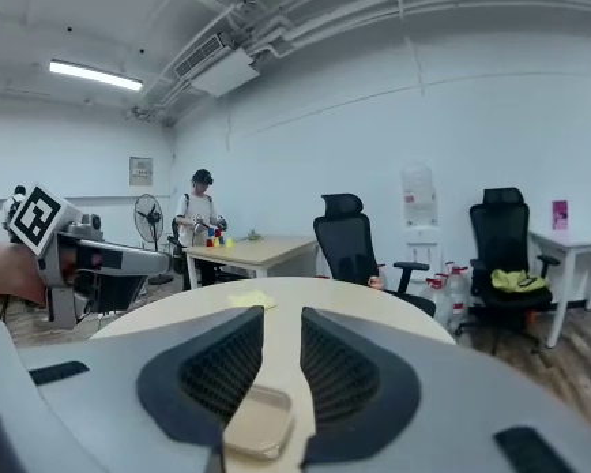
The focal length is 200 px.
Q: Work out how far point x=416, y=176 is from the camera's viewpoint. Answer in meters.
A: 1.46 metres.
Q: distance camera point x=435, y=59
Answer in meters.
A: 1.31 metres.
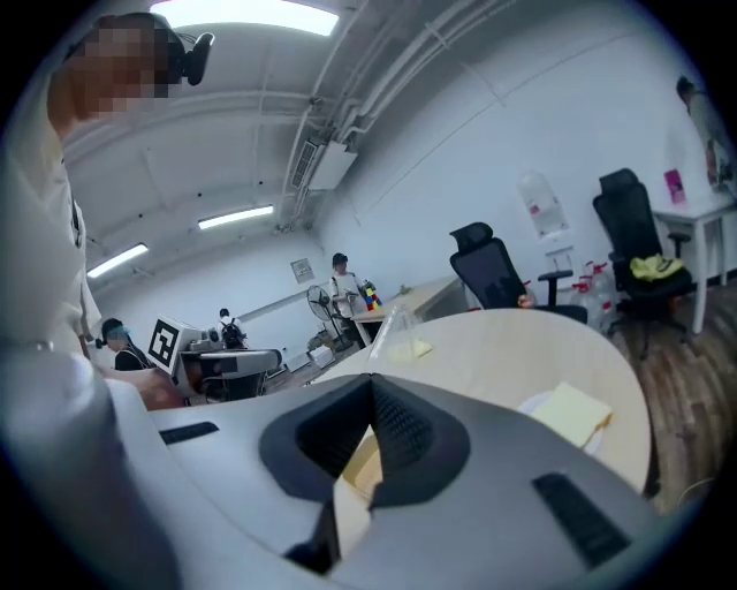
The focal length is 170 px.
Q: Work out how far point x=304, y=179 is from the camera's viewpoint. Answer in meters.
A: 2.33 metres.
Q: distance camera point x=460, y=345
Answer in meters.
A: 0.53 metres.
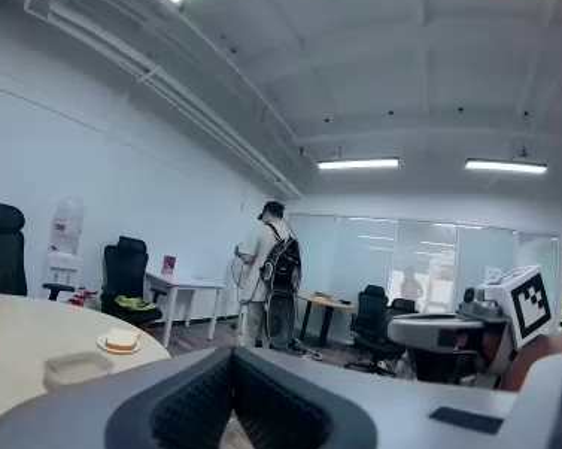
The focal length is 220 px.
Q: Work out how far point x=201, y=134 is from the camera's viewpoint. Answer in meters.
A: 3.02 metres.
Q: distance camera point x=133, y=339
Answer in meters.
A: 0.60 metres.
